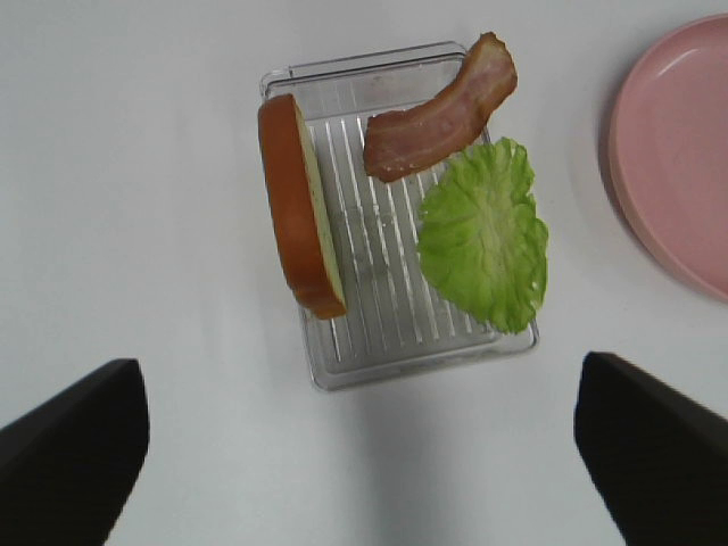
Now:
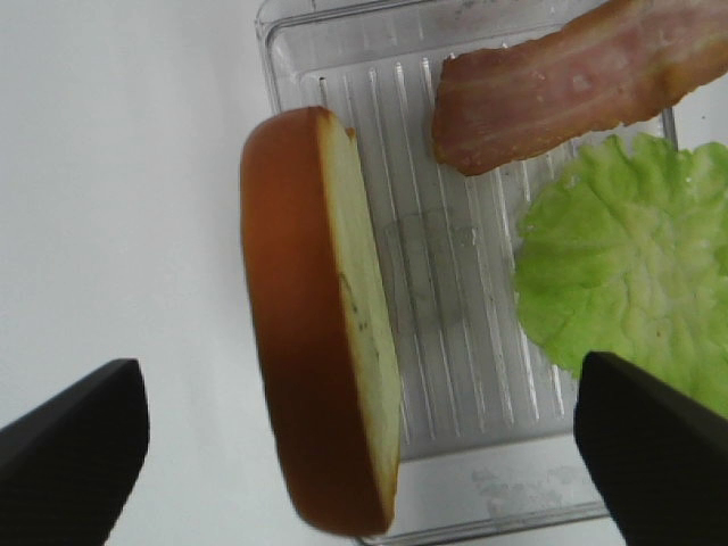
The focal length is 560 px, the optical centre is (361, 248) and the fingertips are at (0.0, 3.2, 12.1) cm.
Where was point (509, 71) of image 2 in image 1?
[407, 122]
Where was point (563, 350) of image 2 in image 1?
[450, 290]
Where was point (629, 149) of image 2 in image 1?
[470, 155]
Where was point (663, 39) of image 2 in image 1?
[477, 91]
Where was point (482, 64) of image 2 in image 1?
[391, 119]
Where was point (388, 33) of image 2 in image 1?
[335, 98]
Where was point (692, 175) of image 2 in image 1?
[497, 159]
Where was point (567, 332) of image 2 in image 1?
[451, 278]
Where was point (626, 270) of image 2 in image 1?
[479, 229]
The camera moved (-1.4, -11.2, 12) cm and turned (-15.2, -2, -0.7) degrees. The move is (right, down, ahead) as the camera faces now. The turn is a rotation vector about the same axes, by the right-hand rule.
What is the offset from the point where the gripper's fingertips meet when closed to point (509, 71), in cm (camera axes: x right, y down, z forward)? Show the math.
Same point in image 1: (407, 122)
Lens distortion: small
Corrected for the turn = (407, 122) rotated by (15.2, 2, 0.7) degrees = (435, -48)
Shift in y = -48 - 71 = -119 px
Pixels from centre = -48 - 248 = -296 px
Depth = (focal length * move down - pixels from centre * move ahead) / shift = (560 * (-11.2) - (-296) * 12) / (-119) = (-6272 - (-3552)) / (-119) = -2720 / (-119) = 22.9 cm
Right of the camera = (x - centre x) * depth / focal length = (509 - 361) * 22.9 / 560 = 6.1 cm
Down from the camera = (y - centre y) * depth / focal length = (71 - 248) * 22.9 / 560 = -7.2 cm
Offset = (right, down, depth) - fingertips = (6.1, -7.2, 22.9) - (0.0, 3.2, 12.1) = (6.1, -10.4, 10.8) cm
Between the fingers? no
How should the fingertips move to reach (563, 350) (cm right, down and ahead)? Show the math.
Same point in image 1: (450, 290)
Lens distortion: small
Corrected for the turn = (450, 290) rotated by (15.2, 2, 0.7) degrees = (472, 141)
Shift in y = 141 - 350 = -209 px
Pixels from centre = 141 - 248 = -107 px
Depth = (focal length * move down - pixels from centre * move ahead) / shift = (560 * (-11.2) - (-107) * 12) / (-209) = (-6272 - (-1284)) / (-209) = -4988 / (-209) = 23.9 cm
Right of the camera = (x - centre x) * depth / focal length = (563 - 361) * 23.9 / 560 = 8.6 cm
Down from the camera = (y - centre y) * depth / focal length = (350 - 248) * 23.9 / 560 = 4.4 cm
Offset = (right, down, depth) - fingertips = (8.6, 4.4, 23.9) - (0.0, 3.2, 12.1) = (8.6, 1.2, 11.8) cm
Between the fingers? no
